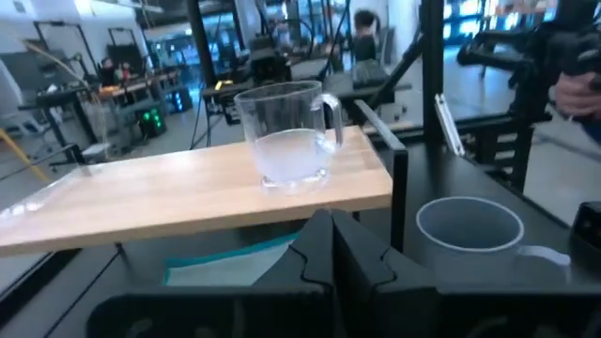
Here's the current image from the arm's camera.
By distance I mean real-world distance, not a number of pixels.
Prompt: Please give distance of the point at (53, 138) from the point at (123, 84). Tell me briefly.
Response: 3.8 feet

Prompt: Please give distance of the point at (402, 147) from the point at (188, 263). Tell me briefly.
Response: 1.1 feet

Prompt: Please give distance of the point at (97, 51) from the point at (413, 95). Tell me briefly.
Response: 15.4 feet

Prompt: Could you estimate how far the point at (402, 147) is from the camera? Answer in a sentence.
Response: It's 0.8 feet away.

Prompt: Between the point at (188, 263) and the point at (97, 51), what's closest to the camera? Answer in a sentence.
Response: The point at (188, 263) is closer.

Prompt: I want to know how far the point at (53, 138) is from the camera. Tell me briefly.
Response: Roughly 13.3 feet from the viewpoint.

